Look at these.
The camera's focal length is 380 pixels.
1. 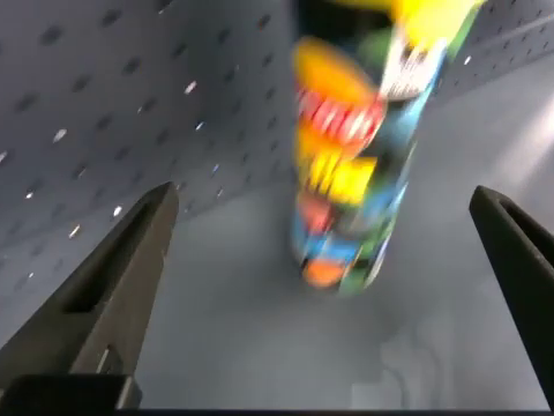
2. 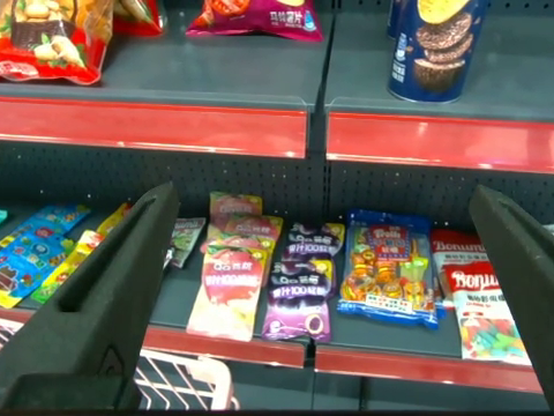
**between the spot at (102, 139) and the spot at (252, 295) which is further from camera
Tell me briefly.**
The spot at (252, 295), by depth.

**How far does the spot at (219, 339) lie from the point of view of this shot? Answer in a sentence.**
The depth is 60.8 centimeters.

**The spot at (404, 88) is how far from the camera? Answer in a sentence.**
The camera is 32.3 centimeters from the spot at (404, 88).

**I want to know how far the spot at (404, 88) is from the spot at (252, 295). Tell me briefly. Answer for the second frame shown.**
Straight line: 42.5 centimeters.

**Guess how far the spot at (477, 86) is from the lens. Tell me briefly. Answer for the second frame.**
Maybe 34.3 centimeters.

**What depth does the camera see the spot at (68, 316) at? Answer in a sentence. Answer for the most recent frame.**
I'd say 7.9 centimeters.

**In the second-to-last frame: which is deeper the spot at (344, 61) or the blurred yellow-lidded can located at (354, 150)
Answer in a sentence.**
The more distant is the blurred yellow-lidded can located at (354, 150).

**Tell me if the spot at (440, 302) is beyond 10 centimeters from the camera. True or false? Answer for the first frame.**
True

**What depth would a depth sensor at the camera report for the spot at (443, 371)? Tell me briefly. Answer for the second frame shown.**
Around 56.3 centimeters.

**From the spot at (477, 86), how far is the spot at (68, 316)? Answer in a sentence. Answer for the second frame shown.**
I get 37.6 centimeters.

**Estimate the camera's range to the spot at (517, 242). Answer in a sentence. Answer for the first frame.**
It's about 9.9 centimeters away.

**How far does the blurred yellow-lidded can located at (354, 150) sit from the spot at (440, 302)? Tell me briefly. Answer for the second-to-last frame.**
Straight line: 15.4 centimeters.

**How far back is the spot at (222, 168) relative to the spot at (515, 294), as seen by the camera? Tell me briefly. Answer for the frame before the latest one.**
Around 20.5 centimeters, I think.

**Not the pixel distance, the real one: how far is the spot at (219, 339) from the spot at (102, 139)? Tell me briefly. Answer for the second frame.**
Estimated: 37.2 centimeters.

